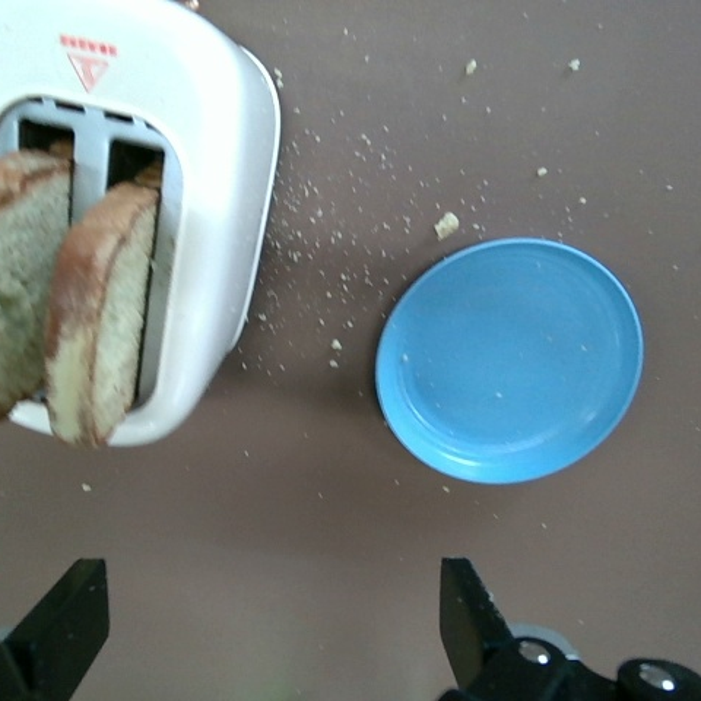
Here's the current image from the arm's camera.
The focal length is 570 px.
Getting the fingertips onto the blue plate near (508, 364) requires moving 16.4 cm to the right, 3.1 cm up and 28.4 cm forward.
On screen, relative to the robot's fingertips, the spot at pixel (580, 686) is lower.
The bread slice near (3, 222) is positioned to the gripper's left.
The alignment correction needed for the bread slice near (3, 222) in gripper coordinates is 10.6 cm to the left and 10.8 cm up.
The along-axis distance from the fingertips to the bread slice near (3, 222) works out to 5.7 cm.
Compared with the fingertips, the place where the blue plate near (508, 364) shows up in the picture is higher.
